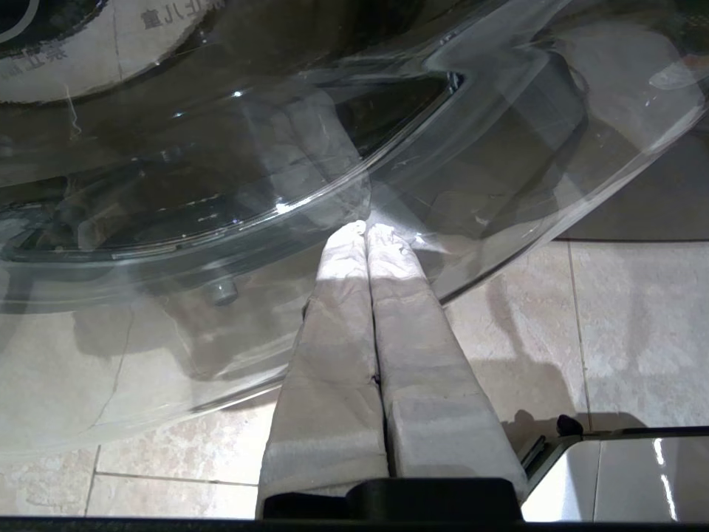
the point at 665,288 z-depth (cm):
78
the point at 55,499 z-depth (cm):
59
the point at 579,410 z-depth (cm):
70
